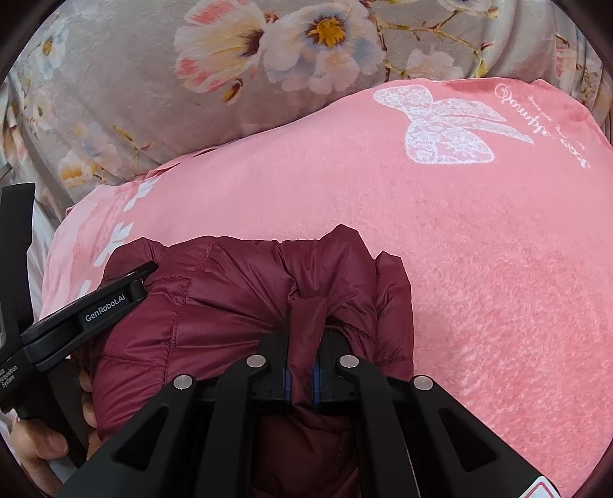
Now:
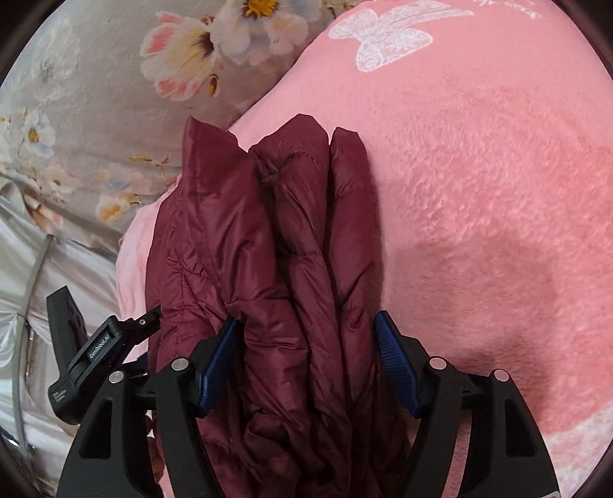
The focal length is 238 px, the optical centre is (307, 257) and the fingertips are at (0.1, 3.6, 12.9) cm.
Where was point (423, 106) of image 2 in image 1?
[481, 245]
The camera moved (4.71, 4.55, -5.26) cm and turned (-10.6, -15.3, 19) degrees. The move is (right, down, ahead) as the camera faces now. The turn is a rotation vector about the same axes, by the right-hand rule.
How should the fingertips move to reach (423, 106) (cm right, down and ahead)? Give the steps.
In image 1: (481, 245)
Lens distortion: too large to triangulate
Depth by eye ≈ 14.2 cm
Right of the camera ≈ 9.0 cm
Down from the camera ≈ -11.9 cm
Offset = (right, down, depth) - fingertips = (9.0, -11.9, 14.2) - (0.1, 3.6, 12.9) = (8.9, -15.5, 1.3) cm
Between the fingers? no
